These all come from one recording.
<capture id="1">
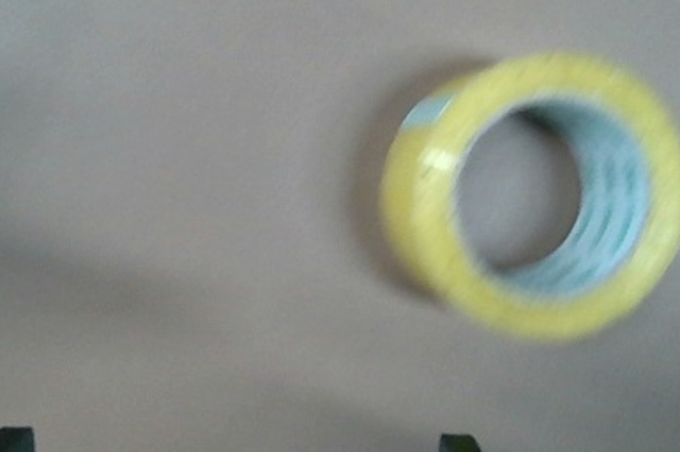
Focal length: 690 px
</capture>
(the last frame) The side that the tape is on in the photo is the right.
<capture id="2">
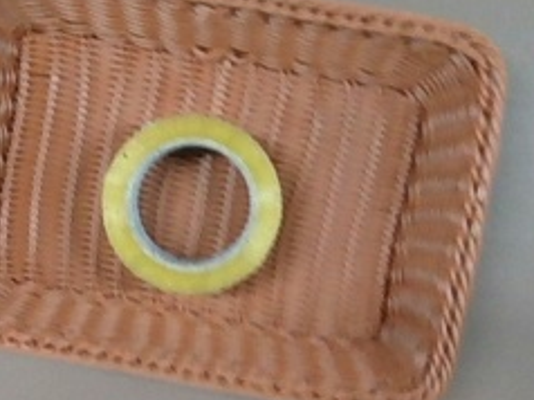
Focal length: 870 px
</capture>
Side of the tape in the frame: left.
